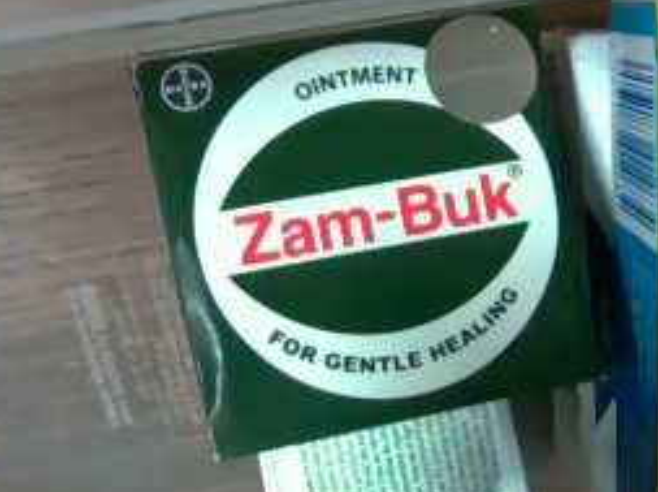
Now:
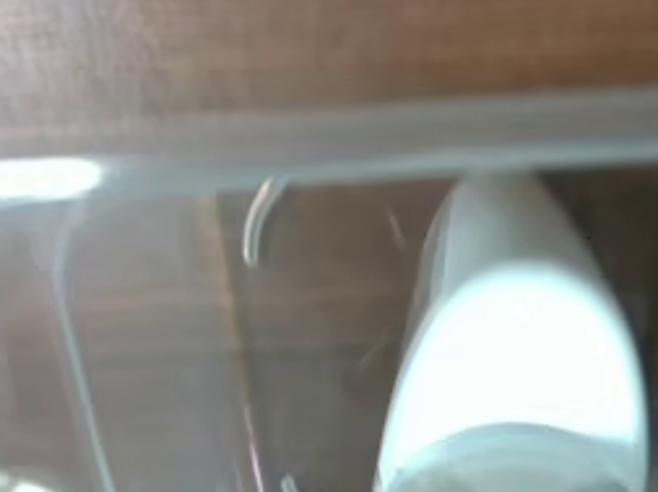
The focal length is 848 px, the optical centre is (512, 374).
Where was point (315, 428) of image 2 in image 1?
out of view
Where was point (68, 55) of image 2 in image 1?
out of view
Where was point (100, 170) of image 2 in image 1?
out of view
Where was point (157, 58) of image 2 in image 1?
out of view
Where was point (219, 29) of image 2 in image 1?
out of view
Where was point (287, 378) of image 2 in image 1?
out of view
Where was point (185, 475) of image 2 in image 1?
out of view
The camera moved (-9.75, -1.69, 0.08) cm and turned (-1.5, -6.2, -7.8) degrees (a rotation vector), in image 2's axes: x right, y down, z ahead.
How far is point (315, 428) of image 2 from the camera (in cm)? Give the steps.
Same point in image 1: out of view, so can't triangulate
Estimated depth ≈ 20.4 cm
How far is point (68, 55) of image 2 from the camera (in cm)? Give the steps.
Same point in image 1: out of view, so can't triangulate
Estimated depth ≈ 16.8 cm
